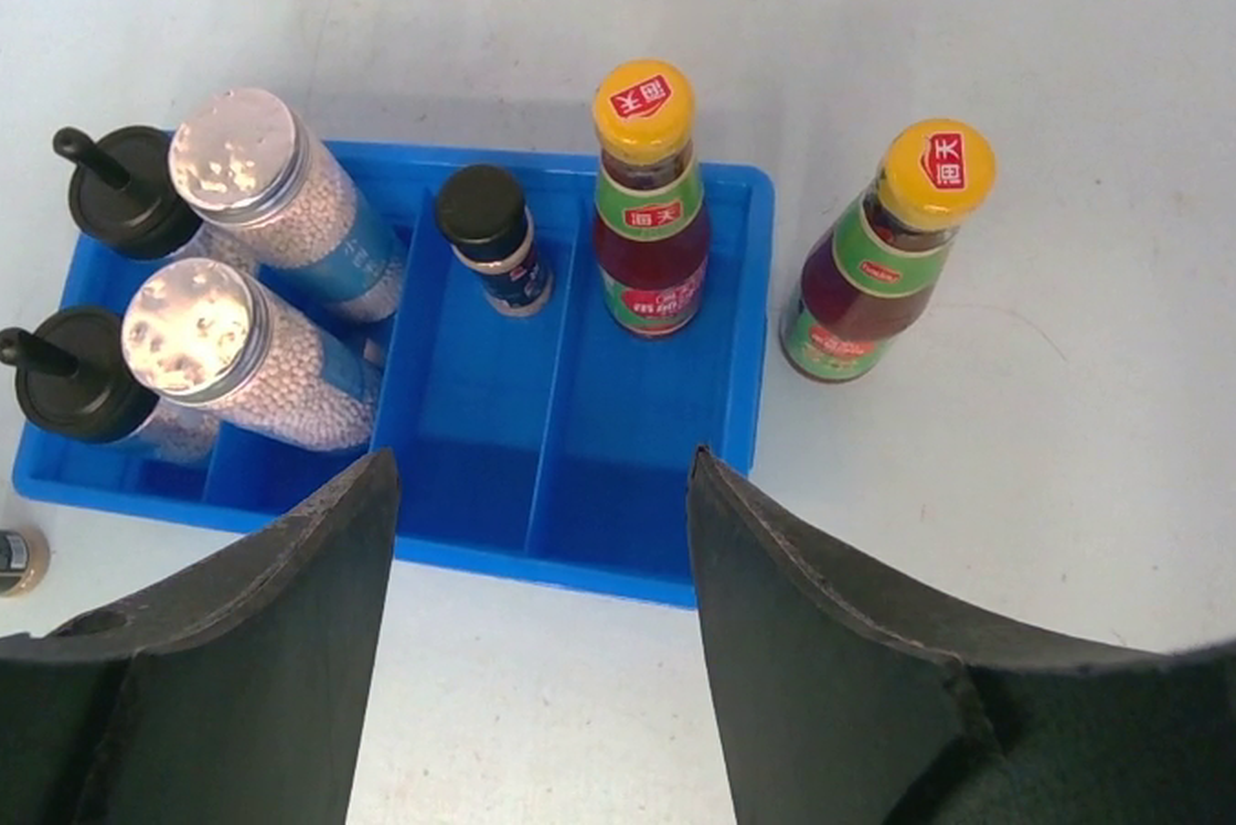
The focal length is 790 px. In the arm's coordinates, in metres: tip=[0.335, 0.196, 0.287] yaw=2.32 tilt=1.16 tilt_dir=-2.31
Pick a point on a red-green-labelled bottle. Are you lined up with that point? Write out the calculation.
Red-green-labelled bottle: pixel (882, 249)
Going straight down, the gripper lands at: (638, 551)
Offset right in the image ≈ 0.098 m
Offset up in the image ≈ 0.093 m
Image right, in the arm's axes = (cos(yaw), sin(yaw)) = (cos(2.32), sin(2.32)) = (-0.681, 0.732)
Image up, in the arm's axes = (-sin(yaw), cos(yaw)) = (-0.732, -0.681)
Move = offset right * image right + offset up * image up = 0.098 * (-0.681, 0.732) + 0.093 * (-0.732, -0.681) = (-0.135, 0.008) m
Target = tip + move = (0.335, 0.196) + (-0.135, 0.008) = (0.200, 0.204) m
Length of the move = sqrt((-0.135)^2 + 0.008^2) = 0.135 m
Lined up (within 0.02 m)? 0.135 >= 0.02, so no
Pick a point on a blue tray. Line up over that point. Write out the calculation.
Blue tray: pixel (602, 427)
Going straight down, the gripper lands at: (638, 551)
Offset right in the image ≈ -0.017 m
Offset up in the image ≈ 0.066 m
Image right, in the arm's axes = (cos(yaw), sin(yaw)) = (cos(2.32), sin(2.32)) = (-0.681, 0.732)
Image up, in the arm's axes = (-sin(yaw), cos(yaw)) = (-0.732, -0.681)
Move = offset right * image right + offset up * image up = -0.017 * (-0.681, 0.732) + 0.066 * (-0.732, -0.681) = (-0.037, -0.057) m
Target = tip + move = (0.335, 0.196) + (-0.037, -0.057) = (0.298, 0.139) m
Length of the move = sqrt((-0.037)^2 + (-0.057)^2) = 0.068 m
Already lined up (within 0.02 m)? 0.068 >= 0.02, so no
